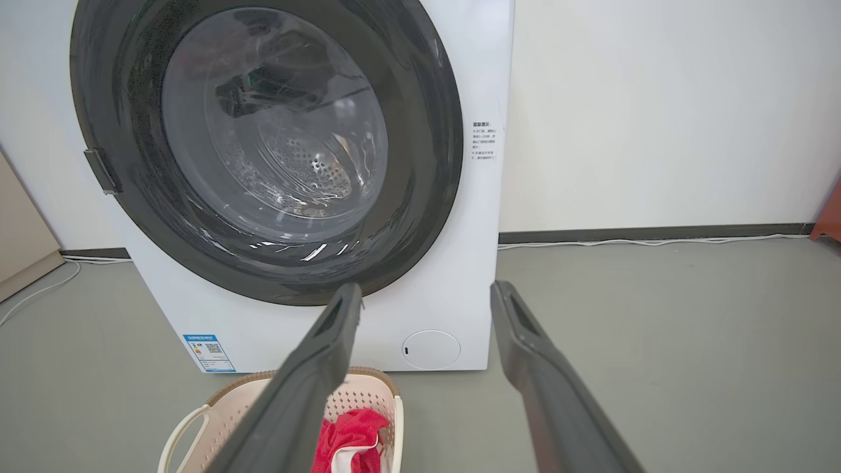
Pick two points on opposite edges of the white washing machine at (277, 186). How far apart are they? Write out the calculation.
True span ≈ 55.9 cm
Edge pixels: (102, 186), (500, 186)
Span in the image = 500 - 102 = 398 px
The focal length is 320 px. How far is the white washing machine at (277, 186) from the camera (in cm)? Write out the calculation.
Distance = focal length · true span / span in the image = 320 · 55.9 / 398 = 44.9 cm
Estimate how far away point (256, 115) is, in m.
0.46
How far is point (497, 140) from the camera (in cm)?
43.2
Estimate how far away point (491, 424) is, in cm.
58.2
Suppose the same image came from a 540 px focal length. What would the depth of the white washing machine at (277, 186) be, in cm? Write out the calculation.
Distance = focal length · true span / span in the image = 540 · 55.9 / 398 = 75.8 cm
